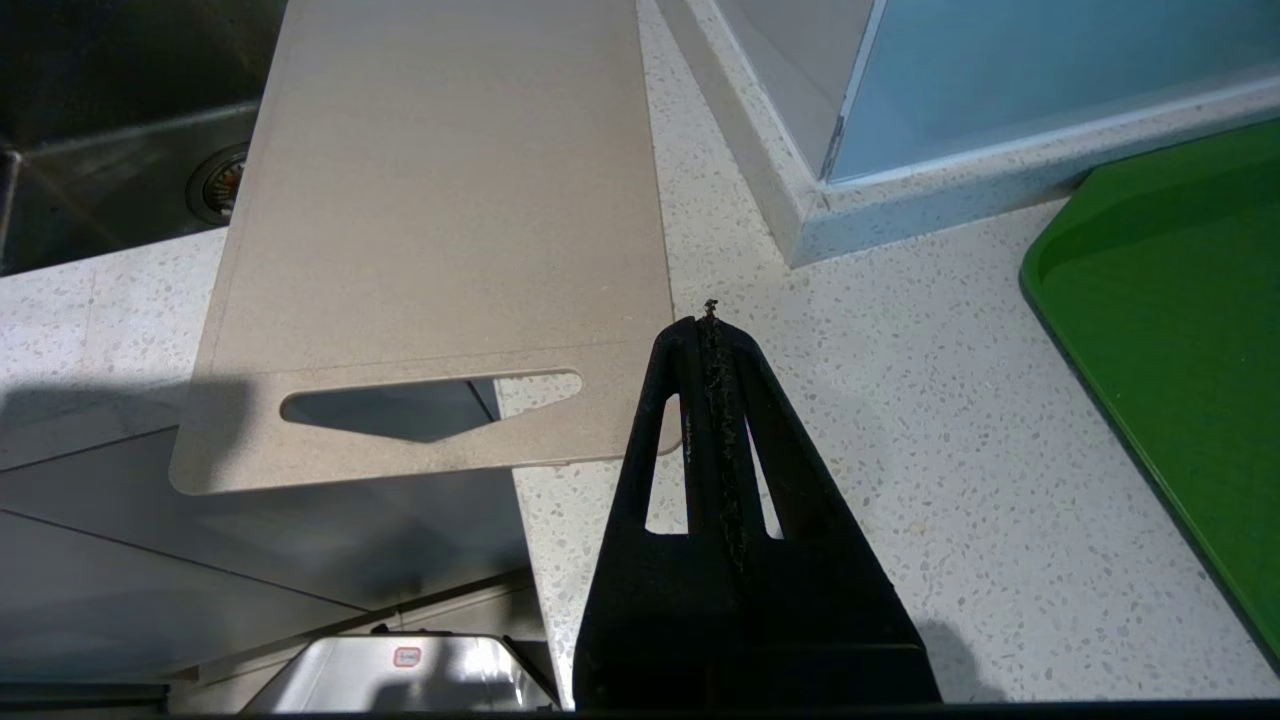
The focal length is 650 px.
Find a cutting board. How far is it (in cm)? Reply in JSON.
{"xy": [446, 253], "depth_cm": 35.8}
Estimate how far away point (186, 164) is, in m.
0.708
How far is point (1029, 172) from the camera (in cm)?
33.6
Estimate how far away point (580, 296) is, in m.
0.343
